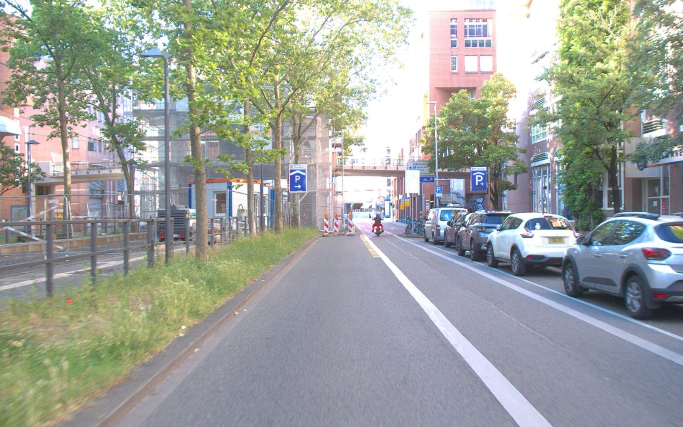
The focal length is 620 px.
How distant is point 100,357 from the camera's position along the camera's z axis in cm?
566

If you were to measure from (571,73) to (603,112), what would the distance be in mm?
1859

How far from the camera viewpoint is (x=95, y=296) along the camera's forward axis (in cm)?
870

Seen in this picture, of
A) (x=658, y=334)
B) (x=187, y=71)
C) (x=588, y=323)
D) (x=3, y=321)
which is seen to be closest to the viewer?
(x=3, y=321)

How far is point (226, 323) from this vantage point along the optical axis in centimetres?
863

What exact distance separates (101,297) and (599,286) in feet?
26.8

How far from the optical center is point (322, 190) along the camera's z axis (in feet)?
161

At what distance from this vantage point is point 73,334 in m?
6.61

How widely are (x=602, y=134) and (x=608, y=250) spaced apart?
14.7 metres

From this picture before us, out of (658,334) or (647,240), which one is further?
(647,240)

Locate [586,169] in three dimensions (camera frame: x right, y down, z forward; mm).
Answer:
(10231, -1762, 25798)

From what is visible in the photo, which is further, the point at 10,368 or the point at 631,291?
the point at 631,291

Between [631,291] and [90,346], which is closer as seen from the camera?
[90,346]

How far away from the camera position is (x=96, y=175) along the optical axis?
57817mm

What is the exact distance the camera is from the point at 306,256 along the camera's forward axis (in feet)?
74.2

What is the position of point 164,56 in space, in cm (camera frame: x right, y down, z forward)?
(-380, -322, 1344)

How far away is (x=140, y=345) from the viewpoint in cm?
633

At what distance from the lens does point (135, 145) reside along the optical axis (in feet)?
142

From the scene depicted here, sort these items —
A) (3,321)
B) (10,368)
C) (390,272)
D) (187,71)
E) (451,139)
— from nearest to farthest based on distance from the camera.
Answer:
(10,368)
(3,321)
(187,71)
(390,272)
(451,139)

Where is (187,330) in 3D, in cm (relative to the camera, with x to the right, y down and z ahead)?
(-189, 137, 766)

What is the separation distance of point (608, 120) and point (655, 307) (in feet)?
49.4

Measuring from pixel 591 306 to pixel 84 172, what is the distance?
54.9 m

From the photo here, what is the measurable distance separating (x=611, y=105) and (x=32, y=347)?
76.0 feet
